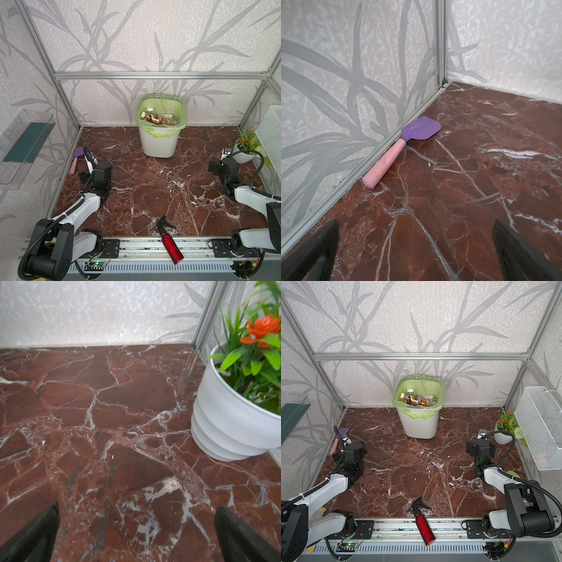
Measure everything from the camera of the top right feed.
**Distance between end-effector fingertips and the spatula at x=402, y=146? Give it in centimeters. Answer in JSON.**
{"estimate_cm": 21.8}

